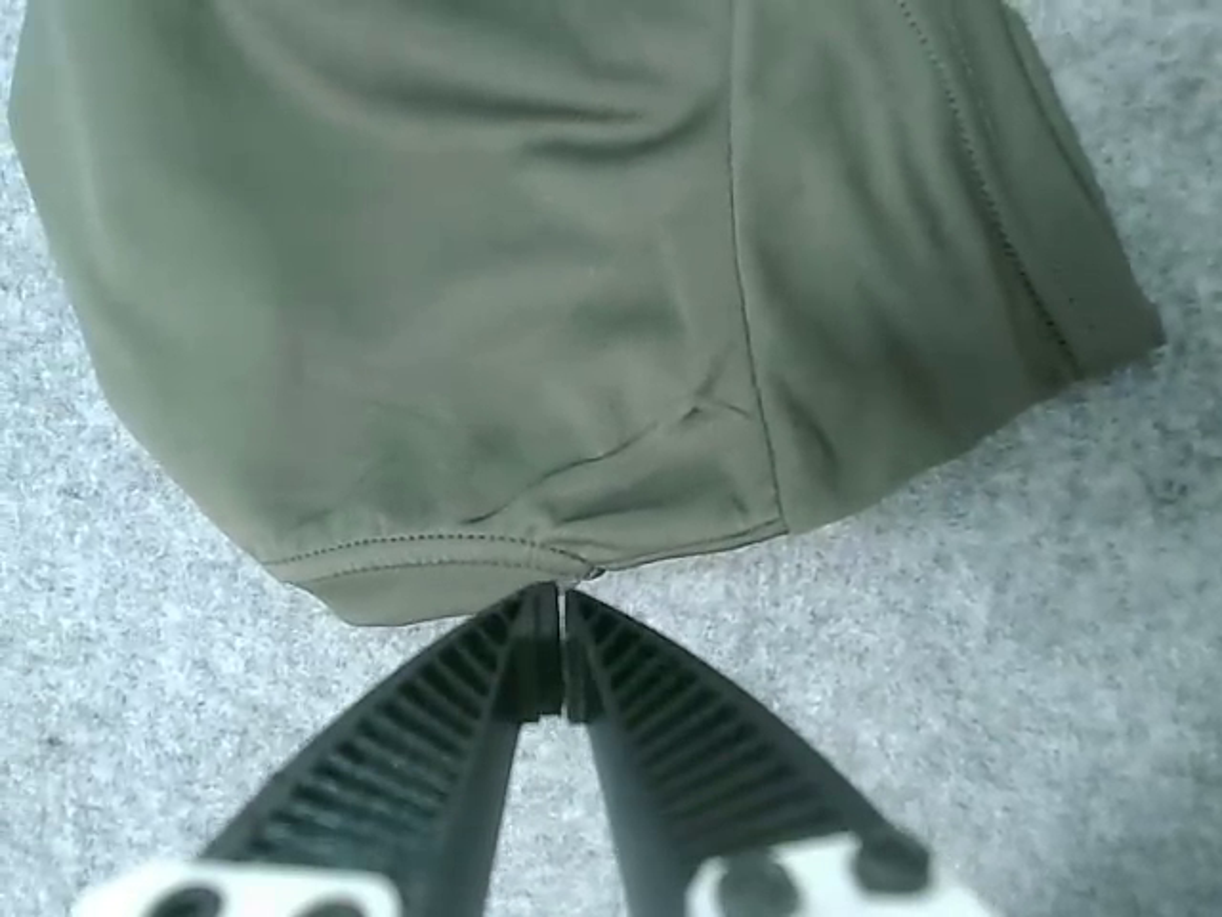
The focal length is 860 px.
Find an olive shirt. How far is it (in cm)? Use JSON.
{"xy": [571, 304], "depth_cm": 21.9}
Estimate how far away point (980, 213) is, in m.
0.194
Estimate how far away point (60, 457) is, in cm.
27.2
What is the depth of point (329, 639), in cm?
25.0
